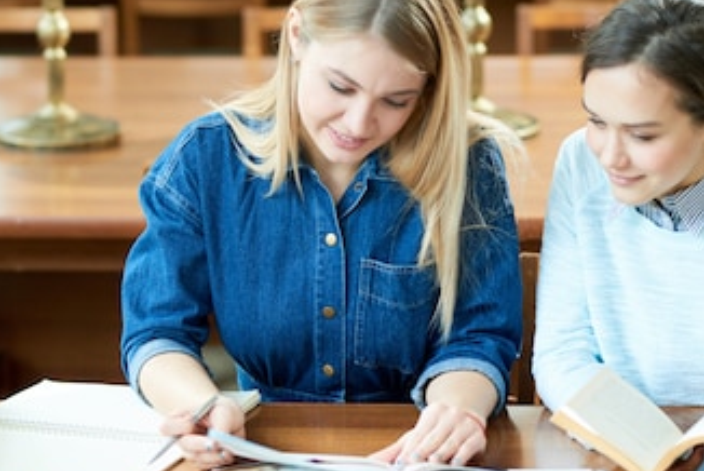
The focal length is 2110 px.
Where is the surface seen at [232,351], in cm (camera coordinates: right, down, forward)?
(-14, 14, 250)

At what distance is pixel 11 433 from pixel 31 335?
1.36m

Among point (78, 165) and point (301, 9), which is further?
point (78, 165)

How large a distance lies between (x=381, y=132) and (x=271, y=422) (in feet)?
1.12

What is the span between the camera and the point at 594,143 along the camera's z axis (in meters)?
2.23

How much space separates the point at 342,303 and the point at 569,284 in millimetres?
263

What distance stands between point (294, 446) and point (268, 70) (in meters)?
1.97

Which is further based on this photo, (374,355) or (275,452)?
(374,355)

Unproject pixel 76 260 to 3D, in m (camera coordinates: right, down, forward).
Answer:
(-0.44, 0.04, 3.36)

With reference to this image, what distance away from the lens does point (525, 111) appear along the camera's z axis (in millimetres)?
3847

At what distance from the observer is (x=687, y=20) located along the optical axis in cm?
223

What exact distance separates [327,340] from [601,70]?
472 millimetres

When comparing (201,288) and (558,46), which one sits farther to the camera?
(558,46)

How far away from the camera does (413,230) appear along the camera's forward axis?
7.88ft

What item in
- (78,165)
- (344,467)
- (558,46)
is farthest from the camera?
(558,46)

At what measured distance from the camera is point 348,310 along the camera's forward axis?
2.44 meters

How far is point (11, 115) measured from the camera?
3.88 meters

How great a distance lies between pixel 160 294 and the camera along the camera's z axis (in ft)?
7.90

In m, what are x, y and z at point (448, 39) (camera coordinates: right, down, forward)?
(0.10, -0.21, 2.29)

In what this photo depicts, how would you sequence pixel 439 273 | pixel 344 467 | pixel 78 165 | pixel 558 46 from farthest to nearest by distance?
pixel 558 46 → pixel 78 165 → pixel 439 273 → pixel 344 467

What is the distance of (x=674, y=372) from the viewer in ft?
7.70

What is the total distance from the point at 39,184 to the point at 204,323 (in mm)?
1085

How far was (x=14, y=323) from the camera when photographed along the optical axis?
3.67 m
